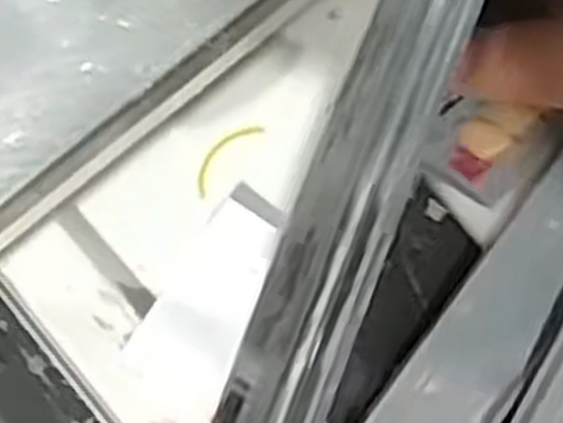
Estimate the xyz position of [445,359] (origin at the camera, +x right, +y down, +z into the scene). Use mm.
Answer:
(33, 29, 214)

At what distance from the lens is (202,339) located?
0.392 metres

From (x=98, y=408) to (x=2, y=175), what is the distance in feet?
0.492

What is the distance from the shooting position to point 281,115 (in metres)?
0.464

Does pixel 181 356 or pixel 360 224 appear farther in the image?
pixel 181 356

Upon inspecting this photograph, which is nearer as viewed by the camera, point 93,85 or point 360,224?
point 360,224

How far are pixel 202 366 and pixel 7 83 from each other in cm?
14.9

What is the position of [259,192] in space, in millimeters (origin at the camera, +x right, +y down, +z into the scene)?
(-10, -8, 456)

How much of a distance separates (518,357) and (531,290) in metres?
0.014

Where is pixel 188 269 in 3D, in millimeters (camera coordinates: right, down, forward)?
(-35, 22, 396)

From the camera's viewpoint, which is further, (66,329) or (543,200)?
(66,329)

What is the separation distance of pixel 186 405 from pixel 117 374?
2.9 centimetres

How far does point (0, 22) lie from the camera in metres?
0.287

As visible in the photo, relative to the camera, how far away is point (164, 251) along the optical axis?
0.445m

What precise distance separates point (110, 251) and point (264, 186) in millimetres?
71

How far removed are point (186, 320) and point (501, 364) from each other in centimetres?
19.5

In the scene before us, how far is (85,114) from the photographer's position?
0.279 meters

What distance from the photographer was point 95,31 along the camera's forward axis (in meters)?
0.286

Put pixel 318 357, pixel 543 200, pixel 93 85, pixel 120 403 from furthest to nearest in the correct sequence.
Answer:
pixel 120 403, pixel 93 85, pixel 543 200, pixel 318 357

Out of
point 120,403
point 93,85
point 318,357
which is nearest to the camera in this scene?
point 318,357

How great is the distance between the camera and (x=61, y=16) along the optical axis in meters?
0.287

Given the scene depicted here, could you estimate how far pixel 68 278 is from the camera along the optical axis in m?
0.407

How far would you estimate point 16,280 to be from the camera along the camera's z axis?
0.410m
